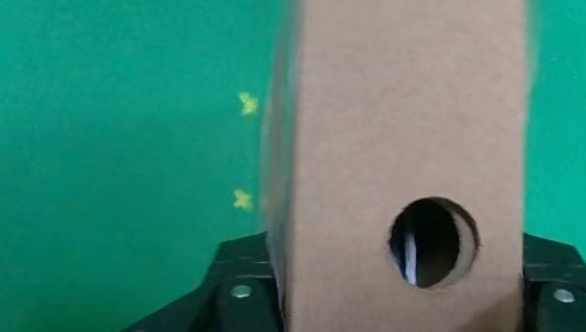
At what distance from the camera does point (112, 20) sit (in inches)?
13.90

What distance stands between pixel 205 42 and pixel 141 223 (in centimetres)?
10.8

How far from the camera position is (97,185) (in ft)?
1.109

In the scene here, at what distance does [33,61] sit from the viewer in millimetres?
349

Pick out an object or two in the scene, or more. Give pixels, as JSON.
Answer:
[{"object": "box", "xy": [411, 78]}]

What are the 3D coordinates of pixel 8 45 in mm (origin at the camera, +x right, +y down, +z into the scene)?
(-157, -66, 351)

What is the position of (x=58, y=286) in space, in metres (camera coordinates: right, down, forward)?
(-0.125, 0.066, 0.330)

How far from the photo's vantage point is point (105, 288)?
329 mm

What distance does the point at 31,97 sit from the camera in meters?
0.346

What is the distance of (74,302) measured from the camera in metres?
0.328

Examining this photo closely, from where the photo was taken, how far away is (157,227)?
1.095ft

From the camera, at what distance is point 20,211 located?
1.105ft
